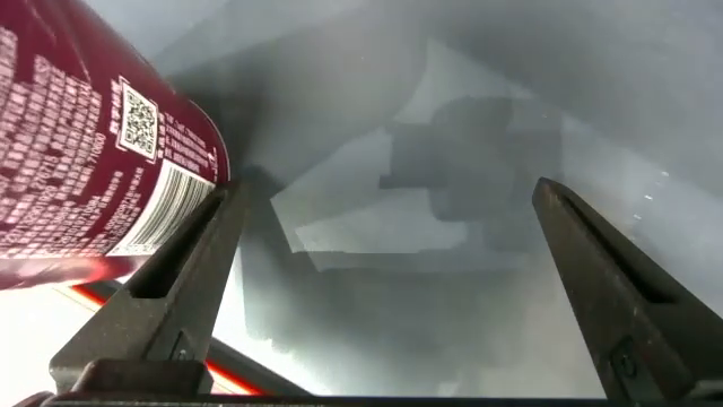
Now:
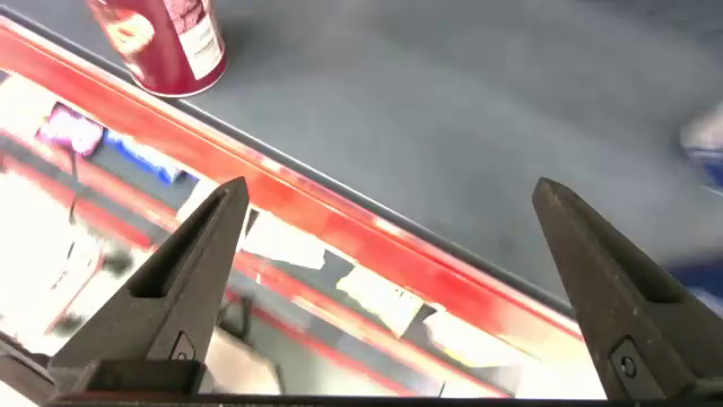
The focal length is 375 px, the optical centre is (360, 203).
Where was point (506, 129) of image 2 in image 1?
out of view
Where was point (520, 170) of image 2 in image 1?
out of view
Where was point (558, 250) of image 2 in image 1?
on the gripper
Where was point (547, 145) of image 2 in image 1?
out of view
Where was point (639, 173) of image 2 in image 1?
out of view
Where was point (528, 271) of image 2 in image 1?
out of view
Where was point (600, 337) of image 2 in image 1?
on the gripper
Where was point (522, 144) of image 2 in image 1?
out of view
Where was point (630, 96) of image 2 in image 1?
out of view
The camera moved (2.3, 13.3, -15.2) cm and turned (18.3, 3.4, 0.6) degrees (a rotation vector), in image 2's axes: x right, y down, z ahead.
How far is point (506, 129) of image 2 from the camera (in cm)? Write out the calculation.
Same point in image 1: out of view, so can't triangulate
Estimated depth ≈ 28.0 cm
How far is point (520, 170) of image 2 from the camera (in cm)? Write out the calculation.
Same point in image 1: out of view, so can't triangulate
Estimated depth ≈ 26.5 cm
